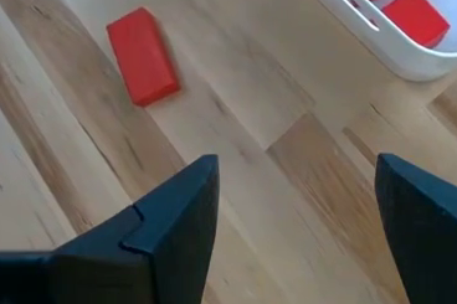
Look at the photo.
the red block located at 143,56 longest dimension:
0.06 m
